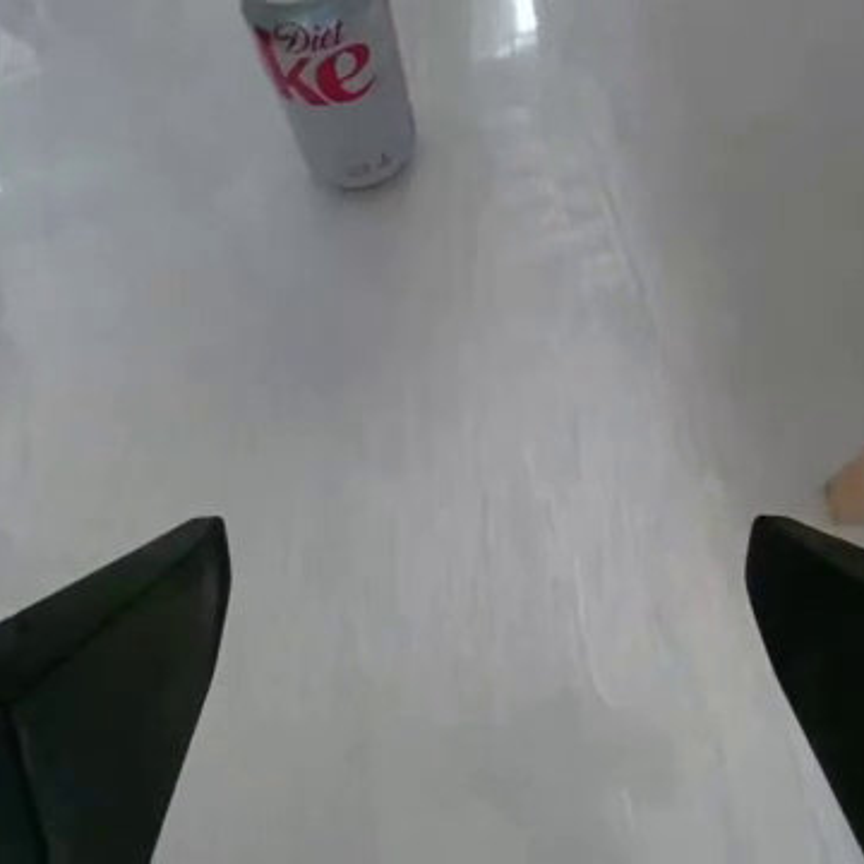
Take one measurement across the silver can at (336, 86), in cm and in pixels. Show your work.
Physical size ≈ 6.3 cm
Edges: (281, 99), (405, 72)
Apparent size = √((405 - 281)² + (99 - 72)²) = 127 px
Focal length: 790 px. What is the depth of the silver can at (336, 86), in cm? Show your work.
Depth = focal length × physical size / apparent size = 790 × 6.3 / 127 = 39.2 cm
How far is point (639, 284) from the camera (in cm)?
39.1
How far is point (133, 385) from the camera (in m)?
0.417
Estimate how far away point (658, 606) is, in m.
0.335
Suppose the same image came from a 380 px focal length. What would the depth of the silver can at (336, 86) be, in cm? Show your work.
Depth = focal length × physical size / apparent size = 380 × 6.3 / 127 = 18.9 cm
